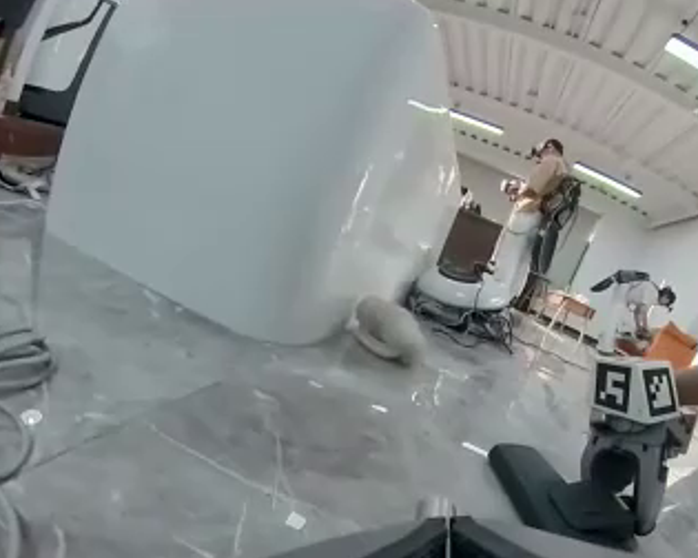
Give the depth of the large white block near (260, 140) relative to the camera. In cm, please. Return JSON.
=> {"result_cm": 52.0}
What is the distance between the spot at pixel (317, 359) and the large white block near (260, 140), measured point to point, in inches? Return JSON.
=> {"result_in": 13.6}
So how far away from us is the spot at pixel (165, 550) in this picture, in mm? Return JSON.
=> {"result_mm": 164}
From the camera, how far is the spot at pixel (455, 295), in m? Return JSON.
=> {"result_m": 1.183}
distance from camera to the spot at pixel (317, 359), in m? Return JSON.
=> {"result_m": 0.531}
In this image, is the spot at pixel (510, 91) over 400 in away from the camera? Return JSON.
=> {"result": false}
